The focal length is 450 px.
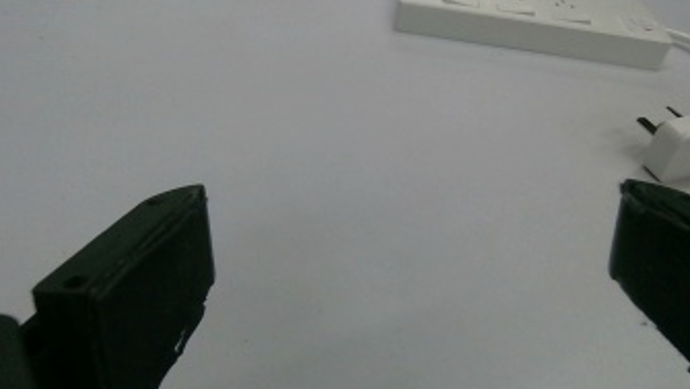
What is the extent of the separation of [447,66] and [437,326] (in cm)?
20.8

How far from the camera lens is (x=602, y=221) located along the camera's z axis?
21.9 cm

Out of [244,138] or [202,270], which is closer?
[202,270]

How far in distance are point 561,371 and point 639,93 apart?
0.24 m

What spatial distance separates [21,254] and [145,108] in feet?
0.35

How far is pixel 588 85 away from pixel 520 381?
0.24 m

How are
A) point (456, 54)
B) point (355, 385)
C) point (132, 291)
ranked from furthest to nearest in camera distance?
point (456, 54) > point (355, 385) > point (132, 291)

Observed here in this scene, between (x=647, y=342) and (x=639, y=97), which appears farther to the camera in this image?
(x=639, y=97)

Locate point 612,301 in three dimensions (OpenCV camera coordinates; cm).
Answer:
(11.4, 4.6, 18.6)

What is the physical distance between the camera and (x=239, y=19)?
35.0 centimetres

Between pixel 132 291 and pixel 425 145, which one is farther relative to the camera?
pixel 425 145

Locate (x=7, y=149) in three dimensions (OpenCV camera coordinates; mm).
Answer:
(-170, -23, 229)

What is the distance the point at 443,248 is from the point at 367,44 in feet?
0.64

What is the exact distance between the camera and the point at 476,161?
0.804ft

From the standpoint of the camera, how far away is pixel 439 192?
0.743 feet

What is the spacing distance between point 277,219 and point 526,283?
114 mm

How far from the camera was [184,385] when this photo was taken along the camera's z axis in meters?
0.15

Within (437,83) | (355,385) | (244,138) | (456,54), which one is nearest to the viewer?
(355,385)

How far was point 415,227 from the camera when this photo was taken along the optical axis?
20.9cm

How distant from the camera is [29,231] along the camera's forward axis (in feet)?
0.64

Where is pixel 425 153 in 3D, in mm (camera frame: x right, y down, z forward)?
(45, -23, 248)

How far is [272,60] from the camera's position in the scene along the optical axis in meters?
0.31

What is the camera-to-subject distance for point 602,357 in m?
0.17
